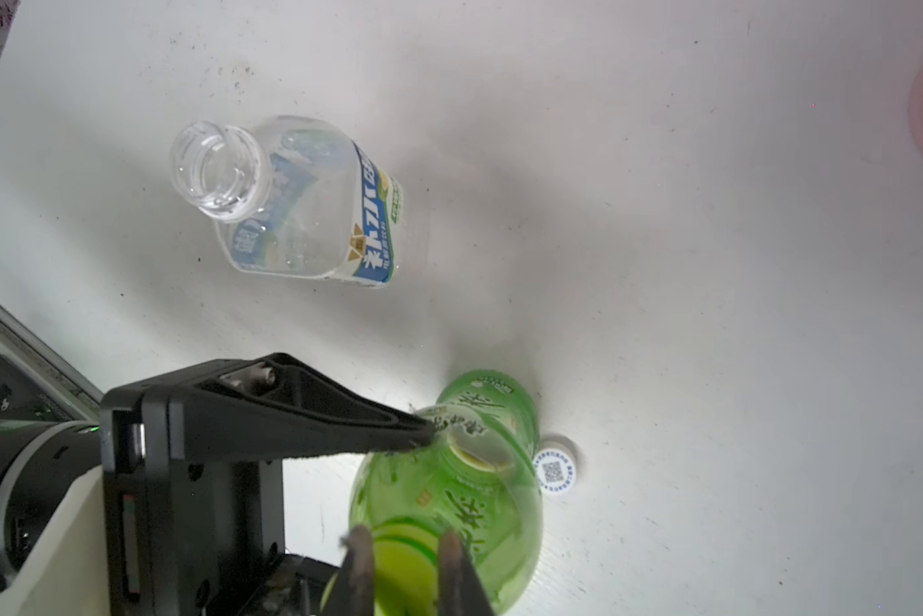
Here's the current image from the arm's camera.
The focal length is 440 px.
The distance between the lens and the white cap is 29.1 cm.
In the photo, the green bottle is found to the right of the gripper.
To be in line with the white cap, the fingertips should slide 10.0 cm to the right.
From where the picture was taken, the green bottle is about 13.8 cm away.
